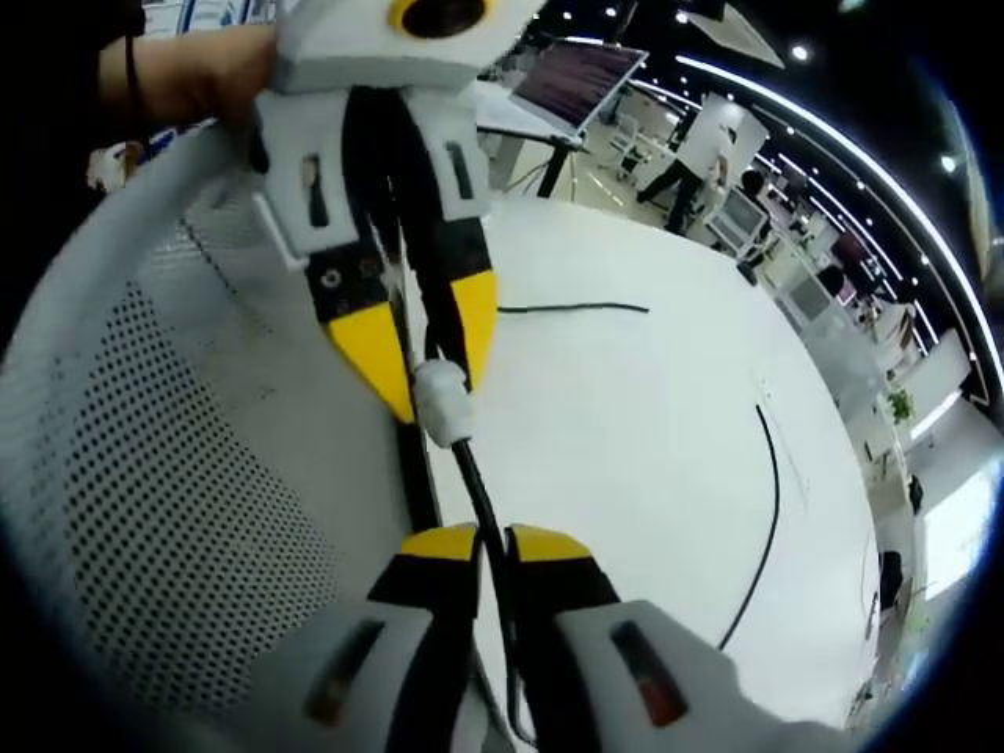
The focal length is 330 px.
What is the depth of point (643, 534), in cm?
26.3
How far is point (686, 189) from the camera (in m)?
2.892
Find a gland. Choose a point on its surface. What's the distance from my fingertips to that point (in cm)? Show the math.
Where the fingertips would meet: pixel (511, 532), depth ≈ 12.5 cm
Gland: pixel (443, 400), depth ≈ 10.9 cm
Ahead = object depth − fingertip depth = 10.9 − 12.5 = -1.6 cm
Right of the fingertips ≈ -2.3 cm
Down from the fingertips ≈ -5.5 cm
Straight-line distance = √(ahead² + right² + down²) = √((-1.6)² + (-2.3)² + (-5.5)²) = 6.2 cm
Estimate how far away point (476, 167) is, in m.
0.103
